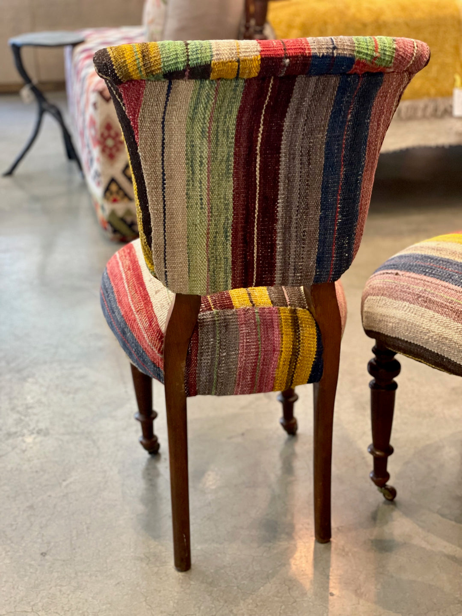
Depth to the upholstered side chair at (246,222), please. Give it in centimeters. Format: JSON
Answer:
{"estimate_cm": 168}
Give me the depth of point (211,53). Give it in centimeters. Format: JSON
Answer:
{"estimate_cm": 150}
For the chair back top edge and the wooden chair leg at (179,419), whose distance to the camera is larger? Format: JSON
Answer:
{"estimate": "wooden chair leg"}
In three-dimensional space, how far apart are the wooden chair leg at (179,419) and the chair seat cushion at (219,334) (centimeters)? Format: JSON
Answer:
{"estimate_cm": 18}
